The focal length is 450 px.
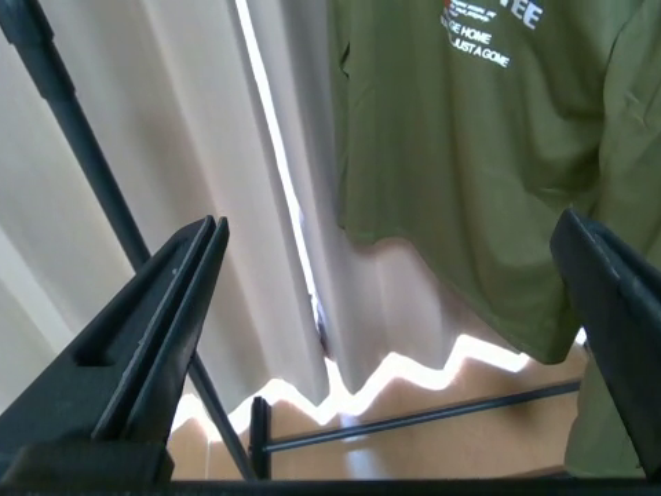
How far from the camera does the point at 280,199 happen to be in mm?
661

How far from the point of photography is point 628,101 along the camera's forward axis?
28.3cm

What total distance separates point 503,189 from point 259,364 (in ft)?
2.270

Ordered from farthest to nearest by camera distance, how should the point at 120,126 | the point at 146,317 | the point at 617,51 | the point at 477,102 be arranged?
1. the point at 120,126
2. the point at 477,102
3. the point at 617,51
4. the point at 146,317

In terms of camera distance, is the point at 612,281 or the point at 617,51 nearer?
the point at 612,281

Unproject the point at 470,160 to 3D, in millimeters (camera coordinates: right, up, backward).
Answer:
(138, 88, -444)

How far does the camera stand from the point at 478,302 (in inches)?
22.30

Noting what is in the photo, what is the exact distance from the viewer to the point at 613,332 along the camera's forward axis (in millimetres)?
121

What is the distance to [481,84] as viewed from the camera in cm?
40.3

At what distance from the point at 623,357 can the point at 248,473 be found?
0.772m

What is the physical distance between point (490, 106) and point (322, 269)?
40.3cm

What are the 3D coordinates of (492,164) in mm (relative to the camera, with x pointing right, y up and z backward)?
(155, 81, -430)

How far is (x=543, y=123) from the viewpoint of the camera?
374 mm

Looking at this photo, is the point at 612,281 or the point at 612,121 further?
the point at 612,121

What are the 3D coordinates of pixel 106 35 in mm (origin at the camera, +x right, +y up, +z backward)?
(-263, 250, -541)

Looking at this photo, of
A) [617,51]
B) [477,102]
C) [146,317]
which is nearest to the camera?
[146,317]

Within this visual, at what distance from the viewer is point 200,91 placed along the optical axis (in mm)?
591

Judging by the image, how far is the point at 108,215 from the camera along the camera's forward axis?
46.0 cm

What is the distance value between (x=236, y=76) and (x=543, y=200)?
37.9 centimetres

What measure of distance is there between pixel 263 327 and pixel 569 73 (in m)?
0.694

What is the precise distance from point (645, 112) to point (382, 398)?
785 millimetres

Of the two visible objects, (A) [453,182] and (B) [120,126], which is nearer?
(A) [453,182]

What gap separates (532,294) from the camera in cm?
46.5
